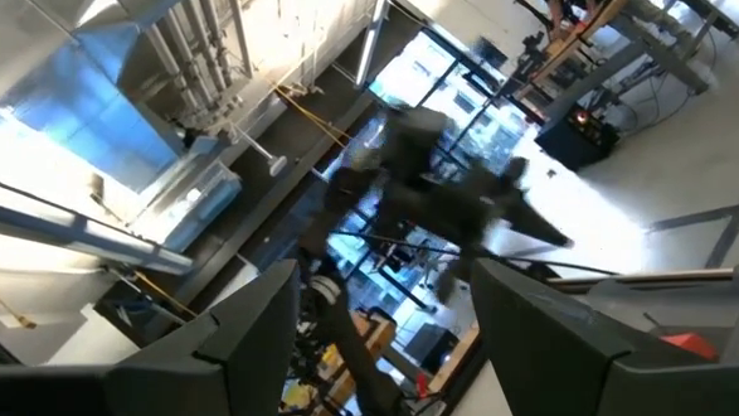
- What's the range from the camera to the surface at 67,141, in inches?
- Close to 78.5in.
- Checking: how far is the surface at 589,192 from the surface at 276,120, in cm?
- I get 333.7cm.
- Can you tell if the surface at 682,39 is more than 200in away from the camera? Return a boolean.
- false
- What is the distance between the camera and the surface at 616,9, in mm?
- 2871mm from the camera.
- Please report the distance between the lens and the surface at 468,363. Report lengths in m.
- 0.816m, roughly.
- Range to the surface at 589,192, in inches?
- I'd estimate 127.2in.
